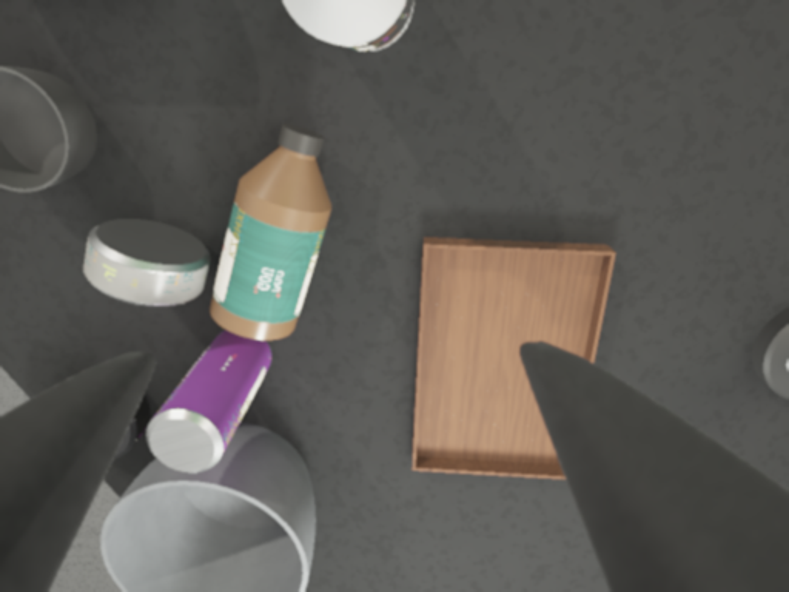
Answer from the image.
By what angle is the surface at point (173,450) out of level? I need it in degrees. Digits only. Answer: 0
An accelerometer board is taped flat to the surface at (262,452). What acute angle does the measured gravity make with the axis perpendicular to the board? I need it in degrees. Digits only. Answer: 79
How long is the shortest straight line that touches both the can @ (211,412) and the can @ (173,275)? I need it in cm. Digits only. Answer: 4.7
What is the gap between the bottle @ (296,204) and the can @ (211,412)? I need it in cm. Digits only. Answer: 3.0
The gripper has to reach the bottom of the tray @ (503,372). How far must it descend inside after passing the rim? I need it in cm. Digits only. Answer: 1.7
